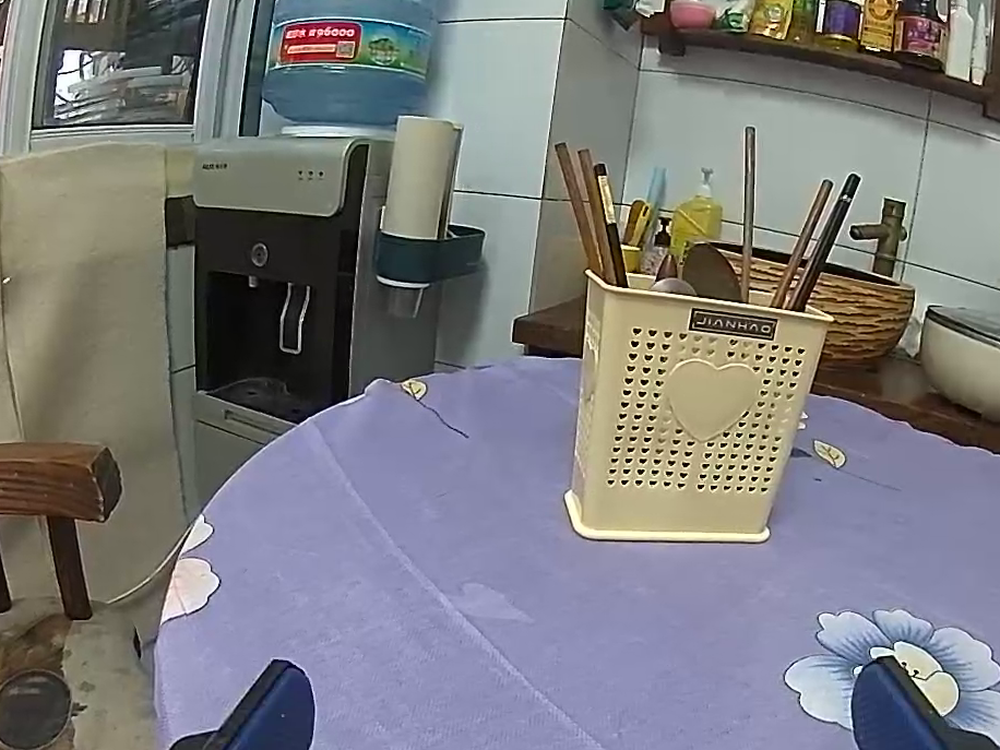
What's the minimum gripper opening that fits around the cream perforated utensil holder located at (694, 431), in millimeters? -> That'd be about 137 millimeters.
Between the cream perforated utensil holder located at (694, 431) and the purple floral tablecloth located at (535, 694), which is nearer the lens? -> The purple floral tablecloth is in front.
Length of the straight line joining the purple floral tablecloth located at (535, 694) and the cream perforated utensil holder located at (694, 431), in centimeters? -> Close to 18.6 centimeters.
